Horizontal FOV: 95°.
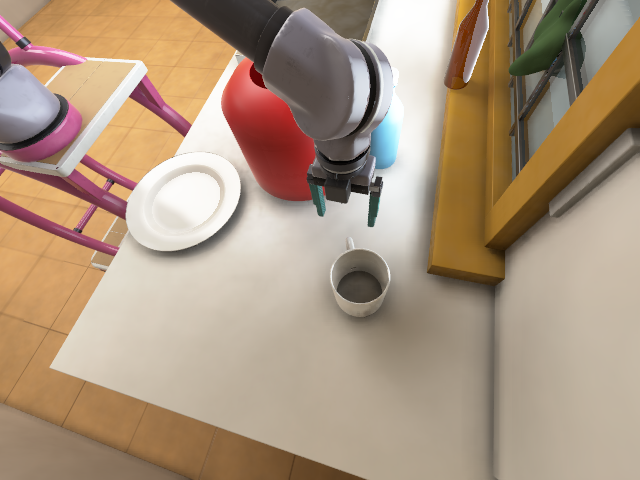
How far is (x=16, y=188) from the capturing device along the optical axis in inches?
81.18

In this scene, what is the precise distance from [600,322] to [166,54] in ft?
10.92

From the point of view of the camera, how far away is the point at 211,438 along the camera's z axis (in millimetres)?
1249

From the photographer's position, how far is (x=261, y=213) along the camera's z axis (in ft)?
2.03

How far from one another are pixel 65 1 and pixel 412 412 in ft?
16.83

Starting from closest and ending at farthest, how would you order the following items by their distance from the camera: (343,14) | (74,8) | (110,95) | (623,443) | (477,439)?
(623,443)
(477,439)
(110,95)
(343,14)
(74,8)

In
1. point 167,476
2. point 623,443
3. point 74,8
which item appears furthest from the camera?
point 74,8

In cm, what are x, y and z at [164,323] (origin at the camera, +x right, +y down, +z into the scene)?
(-28.7, 15.4, 53.7)

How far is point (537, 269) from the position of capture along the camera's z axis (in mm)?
374

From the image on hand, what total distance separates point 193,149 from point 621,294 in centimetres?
79.4

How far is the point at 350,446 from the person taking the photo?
1.388 feet

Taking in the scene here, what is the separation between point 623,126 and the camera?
254 millimetres

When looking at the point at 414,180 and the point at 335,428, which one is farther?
the point at 414,180

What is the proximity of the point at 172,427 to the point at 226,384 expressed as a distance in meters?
1.11

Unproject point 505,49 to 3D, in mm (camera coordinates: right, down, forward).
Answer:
(418, -429, 656)

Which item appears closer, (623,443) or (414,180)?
(623,443)

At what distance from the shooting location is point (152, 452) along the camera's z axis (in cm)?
125.1

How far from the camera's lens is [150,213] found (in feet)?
2.11

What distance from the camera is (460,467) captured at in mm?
399

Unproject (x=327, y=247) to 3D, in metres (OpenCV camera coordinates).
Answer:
(0.015, 0.015, 0.567)

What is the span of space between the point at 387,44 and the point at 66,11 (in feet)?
14.04

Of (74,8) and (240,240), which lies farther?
(74,8)

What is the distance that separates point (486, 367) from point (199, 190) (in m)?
0.65
